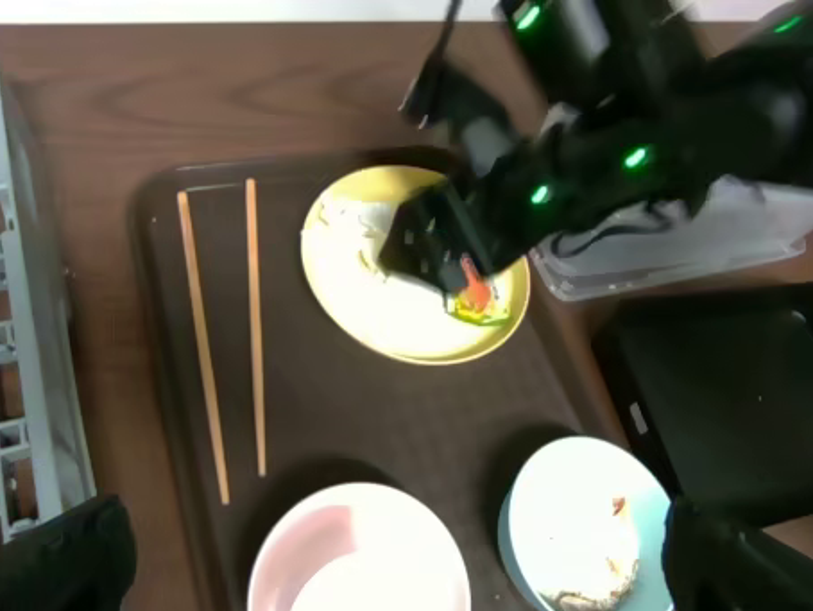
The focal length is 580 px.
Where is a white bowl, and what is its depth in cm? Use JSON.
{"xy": [360, 581], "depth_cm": 34.4}
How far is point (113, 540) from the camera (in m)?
0.092
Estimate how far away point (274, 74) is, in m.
0.546
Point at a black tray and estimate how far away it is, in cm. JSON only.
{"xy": [432, 430], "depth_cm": 41.1}
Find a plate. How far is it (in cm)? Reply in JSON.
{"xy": [387, 310], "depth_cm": 44.5}
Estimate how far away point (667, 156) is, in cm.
25.4
